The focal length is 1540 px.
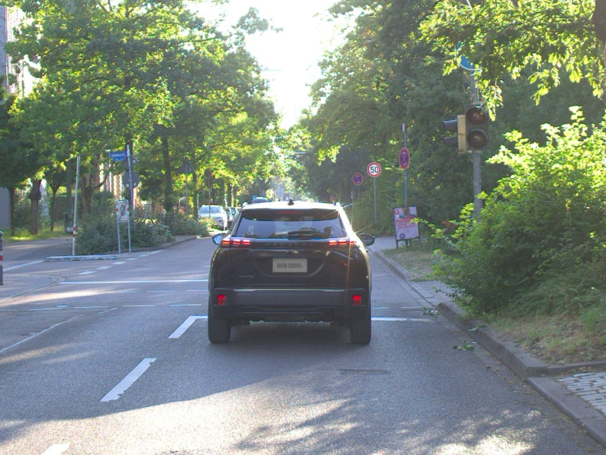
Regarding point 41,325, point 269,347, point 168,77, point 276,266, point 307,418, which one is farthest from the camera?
point 168,77

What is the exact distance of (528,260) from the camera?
18640mm

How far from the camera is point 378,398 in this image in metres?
12.5

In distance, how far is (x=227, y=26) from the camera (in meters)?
54.4

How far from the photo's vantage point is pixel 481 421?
11182 mm

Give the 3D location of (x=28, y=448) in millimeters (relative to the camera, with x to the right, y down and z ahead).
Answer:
(-1762, 1409, 9896)

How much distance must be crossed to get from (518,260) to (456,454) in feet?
30.0

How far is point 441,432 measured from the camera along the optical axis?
10.6 meters

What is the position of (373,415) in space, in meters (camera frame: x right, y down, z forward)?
(0.52, 1.39, 11.47)

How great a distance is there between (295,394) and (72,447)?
320 cm

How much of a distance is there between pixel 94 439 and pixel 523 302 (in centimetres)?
937

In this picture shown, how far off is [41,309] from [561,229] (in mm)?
9490

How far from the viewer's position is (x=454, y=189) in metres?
38.4

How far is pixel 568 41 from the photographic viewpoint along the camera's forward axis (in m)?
14.2

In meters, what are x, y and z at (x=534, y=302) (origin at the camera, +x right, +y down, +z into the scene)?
(2.74, 0.88, 18.21)

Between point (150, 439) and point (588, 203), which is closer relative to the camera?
point (150, 439)

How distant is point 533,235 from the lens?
60.8 feet

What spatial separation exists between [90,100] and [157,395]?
42268mm

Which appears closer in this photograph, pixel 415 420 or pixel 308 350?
pixel 415 420

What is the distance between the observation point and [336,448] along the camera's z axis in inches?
388

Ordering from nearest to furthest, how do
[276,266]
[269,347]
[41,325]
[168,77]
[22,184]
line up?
[276,266], [269,347], [41,325], [168,77], [22,184]

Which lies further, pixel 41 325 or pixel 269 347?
pixel 41 325

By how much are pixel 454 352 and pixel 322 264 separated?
1831 mm
